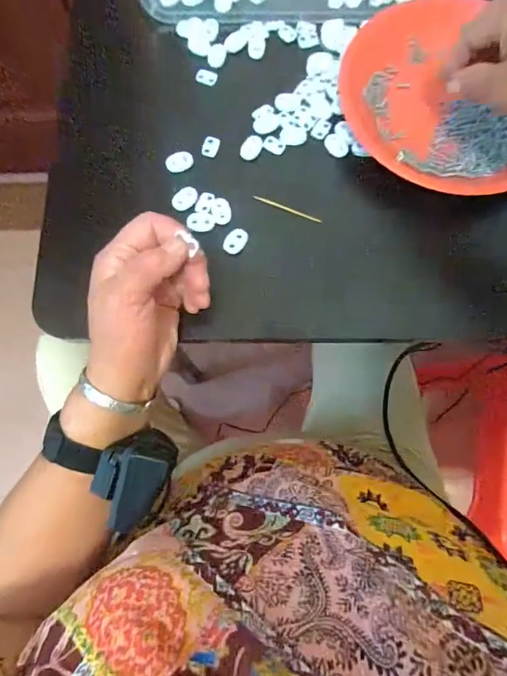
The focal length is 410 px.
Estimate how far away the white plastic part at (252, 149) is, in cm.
36.0
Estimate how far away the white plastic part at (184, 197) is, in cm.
34.6
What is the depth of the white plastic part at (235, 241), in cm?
33.8
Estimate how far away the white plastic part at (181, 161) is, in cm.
35.2
